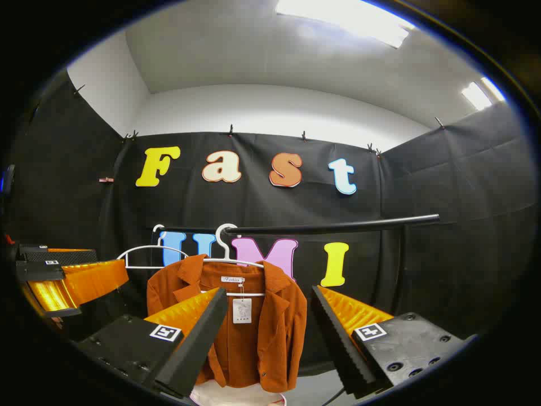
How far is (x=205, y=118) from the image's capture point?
1404 mm

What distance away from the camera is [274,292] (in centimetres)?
35.5

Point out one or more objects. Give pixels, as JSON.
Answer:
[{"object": "laundry hamper", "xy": [239, 395]}]

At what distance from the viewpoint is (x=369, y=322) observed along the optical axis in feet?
0.233

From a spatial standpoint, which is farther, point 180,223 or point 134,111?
point 134,111

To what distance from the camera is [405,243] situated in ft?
2.719

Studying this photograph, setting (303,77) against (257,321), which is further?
(303,77)

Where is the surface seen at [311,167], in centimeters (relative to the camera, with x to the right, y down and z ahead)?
(25.6, -25.1, 109.3)

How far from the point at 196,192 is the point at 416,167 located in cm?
141.0

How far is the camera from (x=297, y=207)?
3.210 feet

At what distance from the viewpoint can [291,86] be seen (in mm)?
1857

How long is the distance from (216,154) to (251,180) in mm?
296

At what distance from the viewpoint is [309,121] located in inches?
63.05

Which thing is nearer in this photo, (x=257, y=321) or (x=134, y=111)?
(x=257, y=321)

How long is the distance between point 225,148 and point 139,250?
869mm

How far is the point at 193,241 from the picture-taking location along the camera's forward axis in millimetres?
825

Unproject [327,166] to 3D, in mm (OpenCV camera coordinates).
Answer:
(370, -270, 1117)

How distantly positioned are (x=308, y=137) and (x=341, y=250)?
90.9 cm
